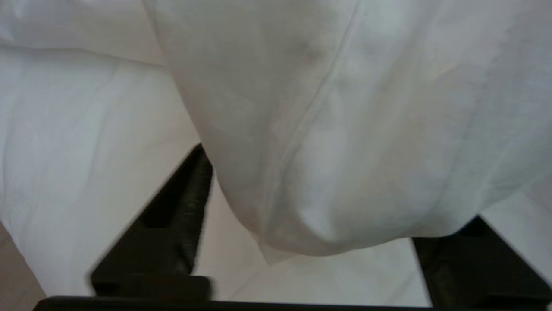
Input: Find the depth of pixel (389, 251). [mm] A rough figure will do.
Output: 160 millimetres
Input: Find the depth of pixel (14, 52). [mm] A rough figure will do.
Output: 252 millimetres
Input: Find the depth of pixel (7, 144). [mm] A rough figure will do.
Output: 232 millimetres
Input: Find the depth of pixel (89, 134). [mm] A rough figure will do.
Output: 214 millimetres
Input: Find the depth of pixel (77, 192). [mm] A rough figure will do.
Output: 205 millimetres
